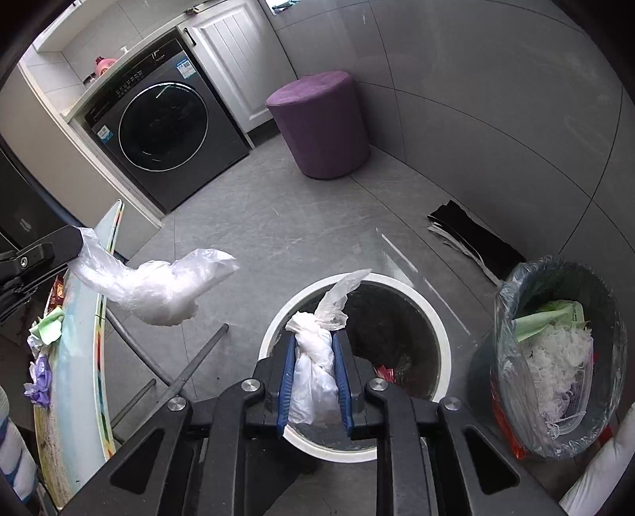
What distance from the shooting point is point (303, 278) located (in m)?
0.692

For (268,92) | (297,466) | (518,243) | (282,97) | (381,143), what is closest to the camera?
(297,466)

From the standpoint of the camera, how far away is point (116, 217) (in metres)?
0.311

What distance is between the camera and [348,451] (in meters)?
0.229

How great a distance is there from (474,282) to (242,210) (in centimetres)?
87.1

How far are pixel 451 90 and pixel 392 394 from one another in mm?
622

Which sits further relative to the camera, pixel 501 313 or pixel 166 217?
pixel 166 217

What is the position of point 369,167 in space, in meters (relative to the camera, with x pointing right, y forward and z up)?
(0.208, 0.832, 0.408)

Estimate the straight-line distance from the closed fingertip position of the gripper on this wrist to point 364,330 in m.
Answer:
0.300

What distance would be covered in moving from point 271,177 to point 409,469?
1.100 metres

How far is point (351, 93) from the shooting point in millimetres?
620

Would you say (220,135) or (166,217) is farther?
(166,217)

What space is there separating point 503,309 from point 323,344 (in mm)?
252

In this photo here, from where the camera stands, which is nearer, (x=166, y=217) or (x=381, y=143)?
(x=381, y=143)

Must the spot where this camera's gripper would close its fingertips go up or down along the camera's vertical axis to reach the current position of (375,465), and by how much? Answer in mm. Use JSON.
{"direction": "down", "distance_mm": 376}

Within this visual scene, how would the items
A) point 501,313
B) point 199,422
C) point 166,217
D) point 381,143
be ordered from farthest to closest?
point 166,217
point 381,143
point 501,313
point 199,422

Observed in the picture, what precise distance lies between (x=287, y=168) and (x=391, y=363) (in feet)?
2.943

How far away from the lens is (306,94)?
23.30 inches

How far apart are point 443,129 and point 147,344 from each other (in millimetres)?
1241

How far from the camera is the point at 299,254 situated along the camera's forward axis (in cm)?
73.9

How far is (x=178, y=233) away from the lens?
3.515 feet

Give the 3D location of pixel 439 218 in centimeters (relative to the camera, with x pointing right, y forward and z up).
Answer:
(36.2, 61.9, 16.6)

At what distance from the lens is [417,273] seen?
58.3 cm

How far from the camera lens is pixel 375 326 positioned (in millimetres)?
398

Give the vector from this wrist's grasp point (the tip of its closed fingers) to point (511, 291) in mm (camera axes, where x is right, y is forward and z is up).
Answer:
(243, 98, 18)

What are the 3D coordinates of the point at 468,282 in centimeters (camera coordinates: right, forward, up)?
(38.7, 52.0, -1.3)

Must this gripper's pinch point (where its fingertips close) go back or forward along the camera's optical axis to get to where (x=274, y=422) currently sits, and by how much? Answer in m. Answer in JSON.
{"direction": "back", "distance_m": 0.066}
